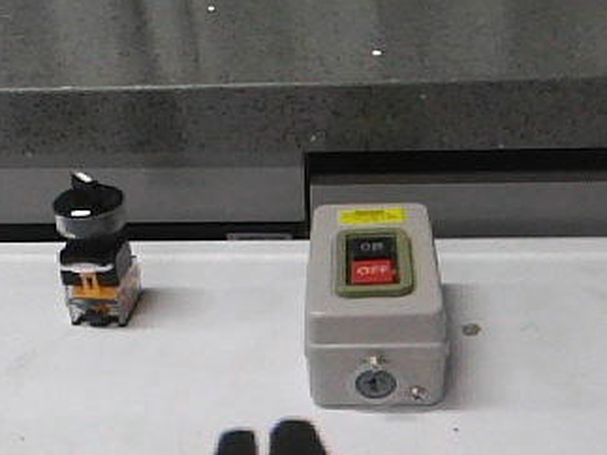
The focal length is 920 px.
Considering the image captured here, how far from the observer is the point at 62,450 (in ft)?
1.244

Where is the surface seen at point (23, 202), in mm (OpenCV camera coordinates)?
(-164, -15, 536)

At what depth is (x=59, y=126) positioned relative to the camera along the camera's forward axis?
0.501m

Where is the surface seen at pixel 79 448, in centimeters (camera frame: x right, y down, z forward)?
(-9.3, 9.2, 38.0)

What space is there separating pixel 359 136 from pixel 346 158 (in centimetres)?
3.8

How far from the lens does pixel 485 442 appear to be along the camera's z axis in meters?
0.373

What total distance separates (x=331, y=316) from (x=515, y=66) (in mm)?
191

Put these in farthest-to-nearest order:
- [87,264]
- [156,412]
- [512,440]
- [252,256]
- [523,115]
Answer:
[252,256] > [523,115] > [87,264] > [156,412] > [512,440]

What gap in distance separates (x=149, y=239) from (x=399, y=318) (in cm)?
22.2

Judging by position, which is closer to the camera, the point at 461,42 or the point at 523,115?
the point at 523,115

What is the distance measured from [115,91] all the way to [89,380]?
0.158m

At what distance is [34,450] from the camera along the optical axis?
380mm

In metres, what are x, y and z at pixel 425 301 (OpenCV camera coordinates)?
(0.049, 0.030, 0.375)

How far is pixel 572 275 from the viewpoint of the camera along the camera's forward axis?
1.588 feet

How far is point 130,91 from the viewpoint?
0.489 m

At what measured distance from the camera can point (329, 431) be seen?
0.383m

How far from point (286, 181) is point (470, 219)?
105 millimetres

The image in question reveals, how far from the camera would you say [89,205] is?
0.436m

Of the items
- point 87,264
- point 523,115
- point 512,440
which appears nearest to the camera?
point 512,440

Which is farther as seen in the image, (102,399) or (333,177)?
(333,177)

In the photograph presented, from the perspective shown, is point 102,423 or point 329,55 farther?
point 329,55

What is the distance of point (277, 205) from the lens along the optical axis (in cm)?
53.3

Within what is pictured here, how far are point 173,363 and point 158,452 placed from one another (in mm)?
61
